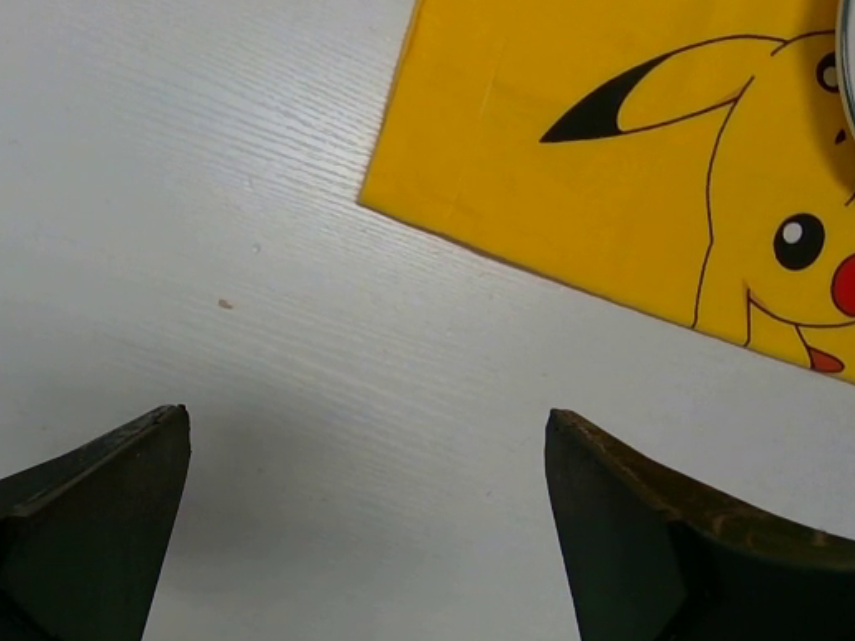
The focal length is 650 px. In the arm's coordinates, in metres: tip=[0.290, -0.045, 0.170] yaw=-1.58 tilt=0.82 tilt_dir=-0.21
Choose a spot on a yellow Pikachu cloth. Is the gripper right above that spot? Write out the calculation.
Yellow Pikachu cloth: pixel (618, 120)
Spot straight below the gripper: (310, 358)
Error right in the image ≈ 0.147 m
Error up in the image ≈ 0.113 m
Image right, in the arm's axes = (cos(yaw), sin(yaw)) = (cos(-1.58), sin(-1.58)) = (-0.009, -1.000)
Image up, in the arm's axes = (-sin(yaw), cos(yaw)) = (1.000, -0.009)
Move = error right × image right + error up × image up = 0.147 × (-0.009, -1.000) + 0.113 × (1.000, -0.009) = (0.112, -0.148) m
New position = tip + move = (0.290, -0.045) + (0.112, -0.148) = (0.402, -0.193) m
Distance to move = √(0.112² + (-0.148)²) = 0.186 m
Lined up (within 0.02 m)? 0.186 ≥ 0.02, so no
